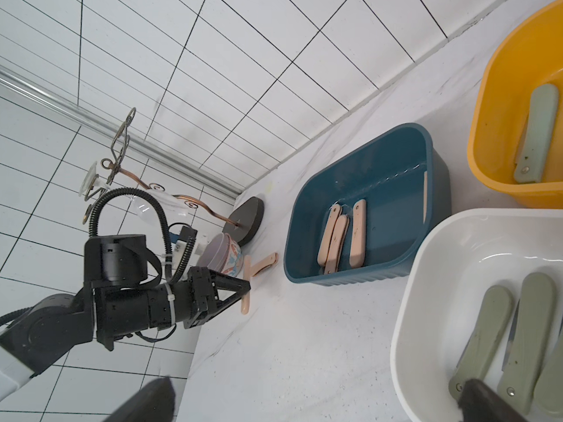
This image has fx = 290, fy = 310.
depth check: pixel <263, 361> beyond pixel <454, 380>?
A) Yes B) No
A) Yes
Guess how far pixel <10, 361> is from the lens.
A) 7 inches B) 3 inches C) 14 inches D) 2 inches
C) 14 inches
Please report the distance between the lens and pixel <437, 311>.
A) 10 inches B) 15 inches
A) 10 inches
